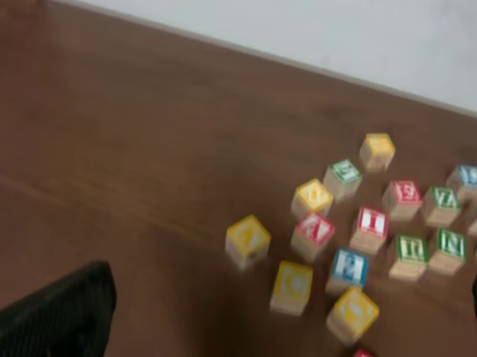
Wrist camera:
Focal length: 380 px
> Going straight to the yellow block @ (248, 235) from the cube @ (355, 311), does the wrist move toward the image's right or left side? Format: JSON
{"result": "left"}
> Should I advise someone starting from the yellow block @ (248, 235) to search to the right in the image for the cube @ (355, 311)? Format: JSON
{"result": "yes"}
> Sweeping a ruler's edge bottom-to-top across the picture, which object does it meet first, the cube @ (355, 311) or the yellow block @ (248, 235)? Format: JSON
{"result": "the cube"}
